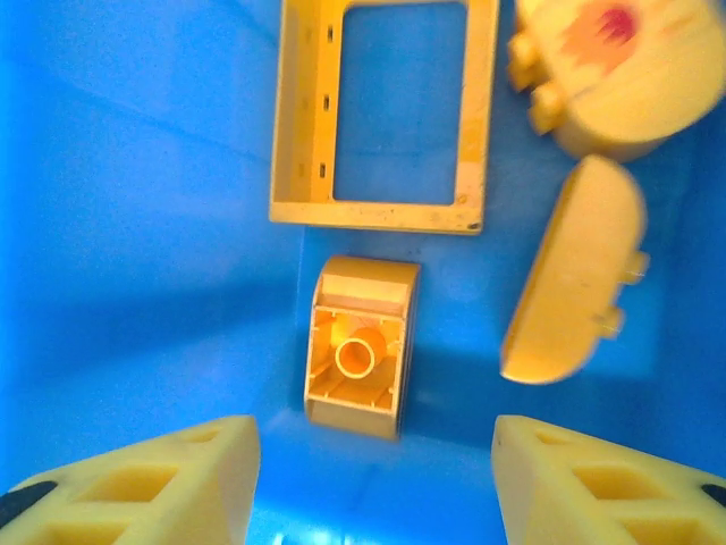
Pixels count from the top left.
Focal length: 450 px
<question>Which is closer to the camera if you compare the point at [672, 204] and the point at [287, 287]?</question>
<answer>The point at [672, 204]</answer>
<question>Farther one, the point at [576, 258] or the orange-yellow brick at [355, 346]?</question>
<answer>The orange-yellow brick at [355, 346]</answer>
<question>Depth reading at the point at [108, 284]? In centimeters, please.</question>
<answer>Roughly 9.0 centimeters</answer>
<question>Tell me the distance from the viewpoint to the point at [326, 290]. In centimeters, please.</question>
<answer>Roughly 14.8 centimeters</answer>
<question>How much more remote from the camera is the point at [647, 231] than the point at [148, 434]? In centimeters, please.</question>
<answer>Roughly 3.2 centimeters</answer>
